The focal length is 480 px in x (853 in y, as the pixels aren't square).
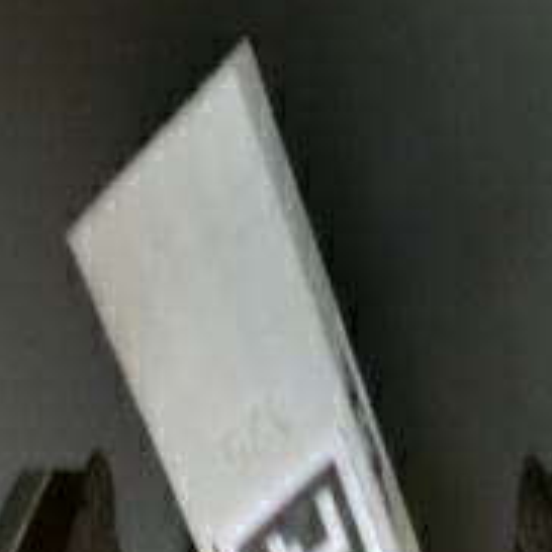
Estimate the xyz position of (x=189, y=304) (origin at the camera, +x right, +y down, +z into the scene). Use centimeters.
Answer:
(-1.4, 0.3, 7.9)

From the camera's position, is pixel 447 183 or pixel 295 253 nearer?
pixel 295 253

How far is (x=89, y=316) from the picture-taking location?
0.370 feet

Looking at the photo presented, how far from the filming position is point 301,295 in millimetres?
78

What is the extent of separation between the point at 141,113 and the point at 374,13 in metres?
0.051

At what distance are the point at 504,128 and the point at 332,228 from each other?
39mm

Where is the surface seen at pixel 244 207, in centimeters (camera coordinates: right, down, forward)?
(-0.5, -0.6, 7.6)

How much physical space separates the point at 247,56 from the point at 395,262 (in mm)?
43

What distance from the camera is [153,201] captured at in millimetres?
76

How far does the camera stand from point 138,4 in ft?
0.328

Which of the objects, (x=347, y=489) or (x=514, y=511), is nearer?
(x=347, y=489)

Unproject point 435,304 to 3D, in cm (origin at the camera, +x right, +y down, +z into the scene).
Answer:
(3.7, 0.4, 11.0)

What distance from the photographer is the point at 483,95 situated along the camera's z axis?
3.98 inches

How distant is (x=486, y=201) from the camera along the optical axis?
105 mm

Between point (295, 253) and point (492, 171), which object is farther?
point (492, 171)

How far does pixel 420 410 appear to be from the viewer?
0.376ft

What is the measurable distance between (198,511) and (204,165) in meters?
0.035

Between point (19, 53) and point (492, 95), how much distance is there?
0.100 metres

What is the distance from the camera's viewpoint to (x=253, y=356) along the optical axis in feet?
0.261

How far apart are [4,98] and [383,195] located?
0.083 meters

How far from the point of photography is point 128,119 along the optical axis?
4.10 inches
